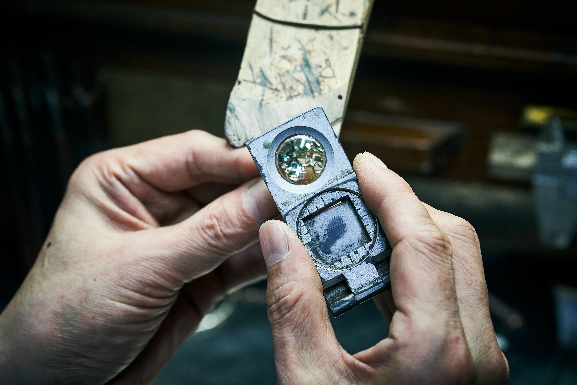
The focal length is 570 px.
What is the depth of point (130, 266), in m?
0.206
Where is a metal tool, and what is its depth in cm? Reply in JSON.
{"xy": [324, 208], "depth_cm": 18.2}
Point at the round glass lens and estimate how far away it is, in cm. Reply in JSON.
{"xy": [300, 159], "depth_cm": 18.5}
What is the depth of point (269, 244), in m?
0.176
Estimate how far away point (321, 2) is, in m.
0.217
